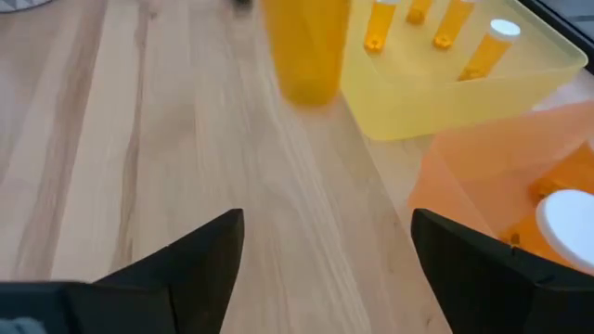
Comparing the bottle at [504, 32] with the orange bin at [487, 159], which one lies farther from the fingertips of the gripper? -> The bottle
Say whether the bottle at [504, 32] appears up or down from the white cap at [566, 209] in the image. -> Up
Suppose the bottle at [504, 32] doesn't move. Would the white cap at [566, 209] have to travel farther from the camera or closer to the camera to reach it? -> Farther
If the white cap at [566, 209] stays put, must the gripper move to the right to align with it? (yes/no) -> Yes
